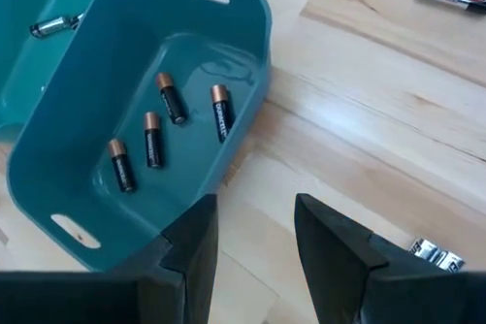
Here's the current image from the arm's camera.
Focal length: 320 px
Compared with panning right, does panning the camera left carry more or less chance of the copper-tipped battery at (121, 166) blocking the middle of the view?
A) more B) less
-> A
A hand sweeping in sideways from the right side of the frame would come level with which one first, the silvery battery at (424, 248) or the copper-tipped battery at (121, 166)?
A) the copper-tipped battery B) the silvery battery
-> B
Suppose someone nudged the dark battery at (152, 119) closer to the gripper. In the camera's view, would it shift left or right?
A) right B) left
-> A
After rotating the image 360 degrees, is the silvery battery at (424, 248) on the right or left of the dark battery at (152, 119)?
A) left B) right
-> B
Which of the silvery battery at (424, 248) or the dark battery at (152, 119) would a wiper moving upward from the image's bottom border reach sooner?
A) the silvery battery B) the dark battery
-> A
